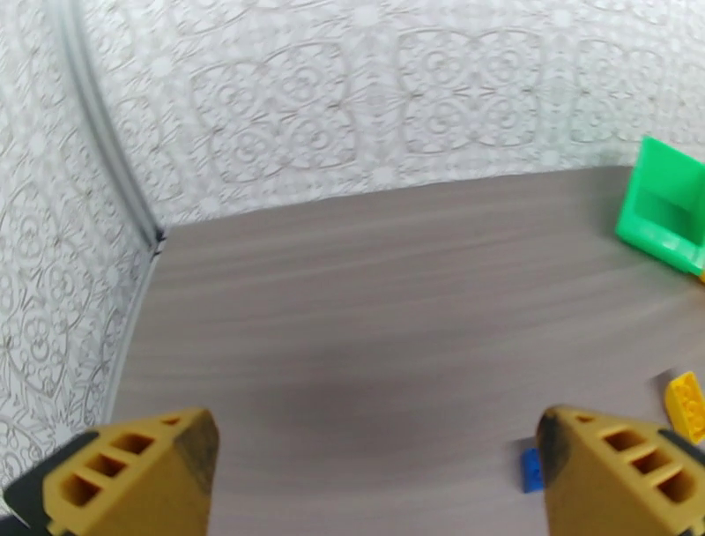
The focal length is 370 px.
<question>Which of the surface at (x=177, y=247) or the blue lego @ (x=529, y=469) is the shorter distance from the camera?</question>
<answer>the blue lego @ (x=529, y=469)</answer>
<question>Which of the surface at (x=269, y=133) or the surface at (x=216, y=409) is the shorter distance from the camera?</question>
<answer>the surface at (x=216, y=409)</answer>
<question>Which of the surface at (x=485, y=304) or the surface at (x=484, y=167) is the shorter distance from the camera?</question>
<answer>the surface at (x=485, y=304)</answer>
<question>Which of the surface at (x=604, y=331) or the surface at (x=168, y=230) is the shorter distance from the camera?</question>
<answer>the surface at (x=604, y=331)</answer>
